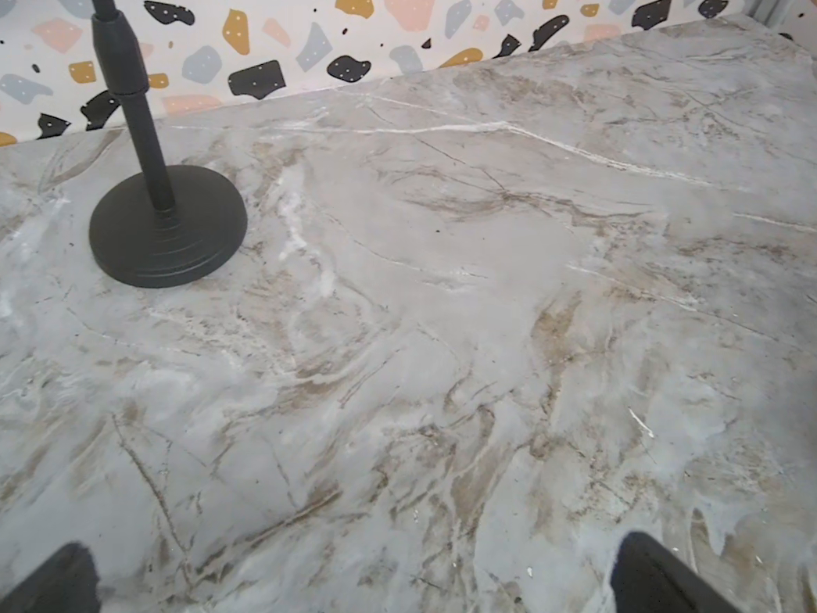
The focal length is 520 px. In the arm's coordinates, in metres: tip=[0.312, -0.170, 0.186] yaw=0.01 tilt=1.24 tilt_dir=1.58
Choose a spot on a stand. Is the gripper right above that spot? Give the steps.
Stand: at (171, 217)
Going straight down, the gripper lands: below the picture
Offset right in the picture ≈ -0.126 m
Offset up in the picture ≈ 0.269 m
Picture right, in the arm's axes = (cos(yaw), sin(yaw)) = (cos(0.01), sin(0.01)) = (1.000, 0.010)
Picture up, in the arm's axes = (-sin(yaw), cos(yaw)) = (-0.010, 1.000)
Move = offset right × picture right + offset up × picture up = -0.126 × (1.000, 0.010) + 0.269 × (-0.010, 1.000) = (-0.129, 0.268) m
Target = tip + move = (0.312, -0.170) + (-0.129, 0.268) = (0.183, 0.098) m
Distance to move = √((-0.129)² + 0.268²) = 0.297 m
Lined up (within 0.02 m)? 0.297 ≥ 0.02, so no
